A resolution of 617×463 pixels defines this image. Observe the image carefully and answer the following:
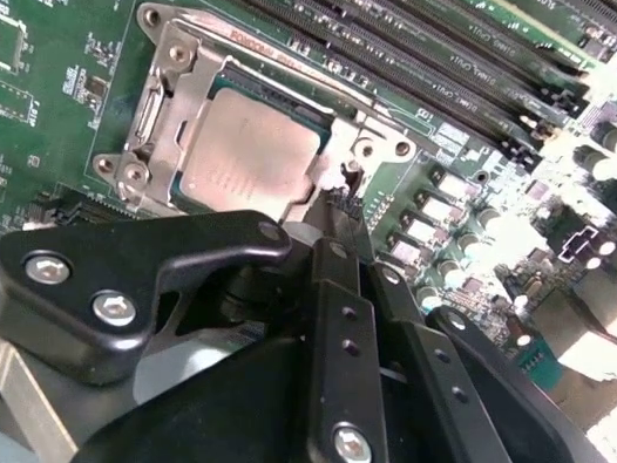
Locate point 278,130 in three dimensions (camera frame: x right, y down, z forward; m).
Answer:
(-0.010, -0.034, 0.157)

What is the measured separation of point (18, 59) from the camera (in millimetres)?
156

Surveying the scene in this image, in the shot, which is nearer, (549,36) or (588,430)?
(549,36)

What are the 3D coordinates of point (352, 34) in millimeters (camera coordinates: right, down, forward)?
(14, -62, 148)

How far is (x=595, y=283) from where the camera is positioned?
0.18 metres

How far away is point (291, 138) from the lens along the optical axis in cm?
15.9

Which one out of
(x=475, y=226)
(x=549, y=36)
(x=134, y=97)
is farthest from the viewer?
(x=475, y=226)

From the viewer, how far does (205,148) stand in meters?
0.16

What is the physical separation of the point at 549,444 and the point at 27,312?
9.4 centimetres

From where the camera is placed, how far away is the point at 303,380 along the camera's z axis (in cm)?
7.4

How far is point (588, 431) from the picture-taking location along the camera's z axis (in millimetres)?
181

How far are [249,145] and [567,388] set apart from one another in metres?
0.17

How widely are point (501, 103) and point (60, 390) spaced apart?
15.1cm

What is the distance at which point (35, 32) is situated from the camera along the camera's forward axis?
0.15 m

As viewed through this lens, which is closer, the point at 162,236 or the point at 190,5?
the point at 162,236

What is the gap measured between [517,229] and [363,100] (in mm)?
81

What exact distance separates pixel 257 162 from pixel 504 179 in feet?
0.30

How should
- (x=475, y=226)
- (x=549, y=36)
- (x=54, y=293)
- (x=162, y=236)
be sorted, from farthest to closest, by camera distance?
1. (x=475, y=226)
2. (x=549, y=36)
3. (x=162, y=236)
4. (x=54, y=293)

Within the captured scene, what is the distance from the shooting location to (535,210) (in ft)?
0.59

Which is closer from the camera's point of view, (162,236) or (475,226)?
(162,236)

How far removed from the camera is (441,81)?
0.507 feet

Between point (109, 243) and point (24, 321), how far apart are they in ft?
0.07

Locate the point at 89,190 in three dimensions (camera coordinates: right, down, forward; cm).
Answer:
(-8.5, -1.6, 17.8)
